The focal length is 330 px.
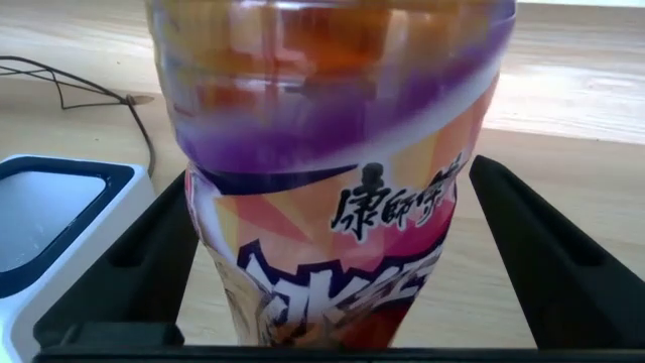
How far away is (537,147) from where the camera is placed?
1.320ft

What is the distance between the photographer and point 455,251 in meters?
0.250

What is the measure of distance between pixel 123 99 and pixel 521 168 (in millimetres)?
557

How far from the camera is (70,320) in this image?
6.3 cm

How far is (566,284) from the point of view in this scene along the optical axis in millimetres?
75

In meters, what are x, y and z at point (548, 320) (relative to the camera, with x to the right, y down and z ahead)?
(0.056, 0.034, 0.082)

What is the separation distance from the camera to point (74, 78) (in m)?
0.515

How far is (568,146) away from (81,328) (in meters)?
0.498

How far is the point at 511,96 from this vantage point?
41.1 centimetres

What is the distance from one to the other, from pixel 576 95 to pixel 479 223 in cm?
25.3

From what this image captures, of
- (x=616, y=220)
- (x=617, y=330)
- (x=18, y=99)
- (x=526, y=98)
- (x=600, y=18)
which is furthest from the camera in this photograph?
(x=18, y=99)

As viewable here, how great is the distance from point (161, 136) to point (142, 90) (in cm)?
18.3

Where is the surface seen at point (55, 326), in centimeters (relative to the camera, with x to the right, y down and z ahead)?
(-5.0, 2.7, 6.2)

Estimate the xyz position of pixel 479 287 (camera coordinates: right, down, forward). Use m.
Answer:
(0.105, 0.070, 0.221)

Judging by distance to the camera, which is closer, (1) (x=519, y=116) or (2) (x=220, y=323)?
(2) (x=220, y=323)

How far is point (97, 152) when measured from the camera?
362 millimetres

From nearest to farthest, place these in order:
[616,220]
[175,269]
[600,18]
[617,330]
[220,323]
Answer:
[617,330]
[175,269]
[220,323]
[616,220]
[600,18]

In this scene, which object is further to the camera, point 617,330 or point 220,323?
point 220,323

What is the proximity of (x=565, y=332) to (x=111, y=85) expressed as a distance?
63.5 centimetres

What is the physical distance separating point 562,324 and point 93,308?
0.337ft

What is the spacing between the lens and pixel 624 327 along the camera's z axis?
0.206 feet

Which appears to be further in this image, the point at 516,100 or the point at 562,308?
the point at 516,100

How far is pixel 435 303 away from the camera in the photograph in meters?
0.209
